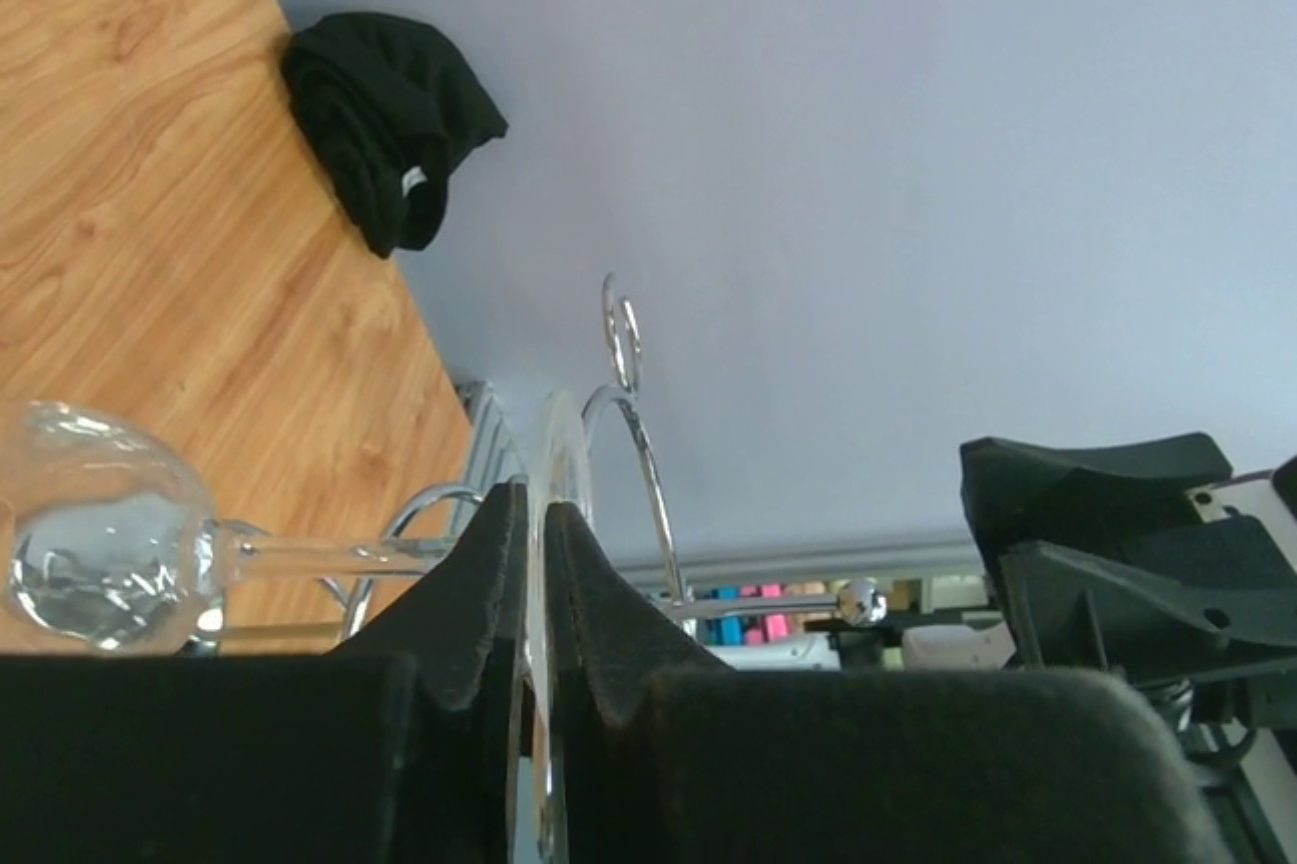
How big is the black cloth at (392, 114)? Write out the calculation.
Real size ≈ 14.4 cm
Edge pixels: (329, 17), (446, 197)
Size in pixels = sqrt((446 - 329)^2 + (197 - 17)^2) = 215 px
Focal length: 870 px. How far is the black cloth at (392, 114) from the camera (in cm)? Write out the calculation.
Depth = focal length * real size / size in pixels = 870 * 14.4 / 215 = 58.3 cm
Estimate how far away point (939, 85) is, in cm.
62.1
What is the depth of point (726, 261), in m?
0.741
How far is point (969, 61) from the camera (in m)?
0.607
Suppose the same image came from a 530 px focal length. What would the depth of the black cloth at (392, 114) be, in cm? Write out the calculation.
Depth = focal length * real size / size in pixels = 530 * 14.4 / 215 = 35.5 cm
